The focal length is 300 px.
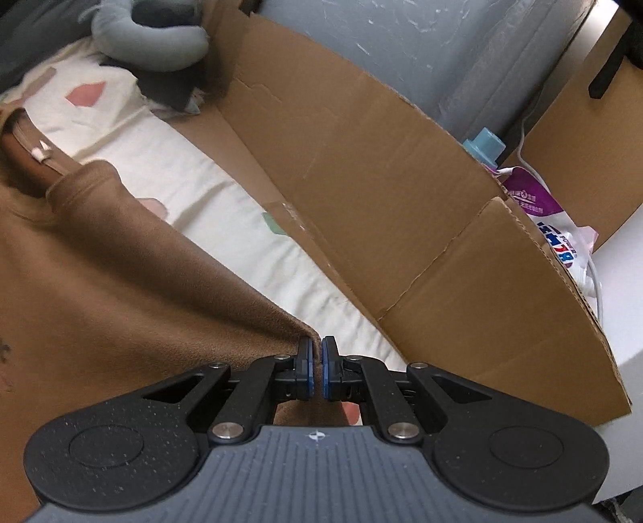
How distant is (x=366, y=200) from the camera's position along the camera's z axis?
1.069 ft

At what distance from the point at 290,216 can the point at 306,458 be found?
0.382 m

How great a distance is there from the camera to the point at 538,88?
0.364m

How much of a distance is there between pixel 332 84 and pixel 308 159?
0.108m

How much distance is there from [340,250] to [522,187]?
0.761 feet

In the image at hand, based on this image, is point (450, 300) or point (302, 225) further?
point (302, 225)

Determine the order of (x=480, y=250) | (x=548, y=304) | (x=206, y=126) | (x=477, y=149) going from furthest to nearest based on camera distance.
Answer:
(x=206, y=126) > (x=477, y=149) > (x=480, y=250) > (x=548, y=304)

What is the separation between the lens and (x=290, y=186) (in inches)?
16.52

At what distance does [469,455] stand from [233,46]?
63.4 centimetres

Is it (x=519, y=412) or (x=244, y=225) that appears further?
(x=244, y=225)

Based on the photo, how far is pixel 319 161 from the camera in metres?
0.368

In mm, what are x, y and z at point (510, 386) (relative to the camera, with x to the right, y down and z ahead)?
(187, 112, 229)

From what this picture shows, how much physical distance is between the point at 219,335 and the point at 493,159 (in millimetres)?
355

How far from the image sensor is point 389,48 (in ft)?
0.955

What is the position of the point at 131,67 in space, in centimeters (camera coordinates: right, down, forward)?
(-33.5, -36.8, 36.5)

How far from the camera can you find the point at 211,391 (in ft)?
0.239

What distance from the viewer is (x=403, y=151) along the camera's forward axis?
0.277 metres

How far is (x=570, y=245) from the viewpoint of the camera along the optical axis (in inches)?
8.93

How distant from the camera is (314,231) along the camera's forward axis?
0.400m

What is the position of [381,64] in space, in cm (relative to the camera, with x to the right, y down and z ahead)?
(8.2, -26.3, 30.8)

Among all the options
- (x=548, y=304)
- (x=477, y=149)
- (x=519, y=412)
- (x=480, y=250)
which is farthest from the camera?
(x=477, y=149)

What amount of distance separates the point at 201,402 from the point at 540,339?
0.254 metres

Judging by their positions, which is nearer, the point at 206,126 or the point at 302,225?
the point at 302,225
